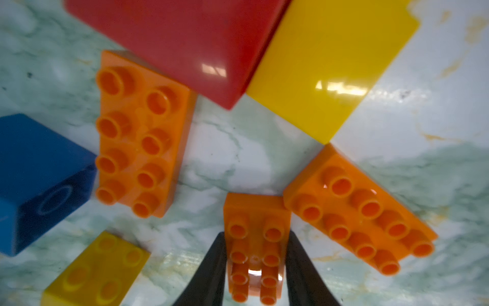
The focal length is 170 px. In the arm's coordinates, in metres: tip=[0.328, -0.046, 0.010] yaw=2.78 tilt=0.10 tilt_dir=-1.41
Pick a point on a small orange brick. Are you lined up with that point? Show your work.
Small orange brick: pixel (255, 252)
Going straight down, the gripper lands at: (252, 240)
Gap right in the image ~ 0.002 m
Gap up in the image ~ 0.004 m
Image right, in the arm's axes = (cos(yaw), sin(yaw)) = (cos(2.78), sin(2.78)) = (-0.935, 0.354)
Image up, in the arm's axes = (-sin(yaw), cos(yaw)) = (-0.354, -0.935)
Move = gap right * image right + gap up * image up = 0.002 * (-0.935, 0.354) + 0.004 * (-0.354, -0.935) = (-0.003, -0.003) m
Goal = tip + move = (0.328, -0.046) + (-0.003, -0.003) = (0.325, -0.049) m
Distance to move = sqrt((-0.003)**2 + (-0.003)**2) = 0.004 m
Lined up (within 0.02 m)? 0.004 < 0.02, so yes
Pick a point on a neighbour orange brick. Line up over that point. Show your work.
Neighbour orange brick: pixel (357, 212)
Going straight down, the gripper lands at: (252, 240)
Gap right in the image ~ 0.045 m
Gap up in the image ~ 0.030 m
Image right, in the arm's axes = (cos(yaw), sin(yaw)) = (cos(2.78), sin(2.78)) = (-0.935, 0.354)
Image up, in the arm's axes = (-sin(yaw), cos(yaw)) = (-0.354, -0.935)
Move = gap right * image right + gap up * image up = 0.045 * (-0.935, 0.354) + 0.030 * (-0.354, -0.935) = (-0.053, -0.012) m
Goal = tip + move = (0.328, -0.046) + (-0.053, -0.012) = (0.275, -0.058) m
Distance to move = sqrt((-0.053)**2 + (-0.012)**2) = 0.054 m
Already lined up (within 0.02 m)? 0.054 >= 0.02, so no
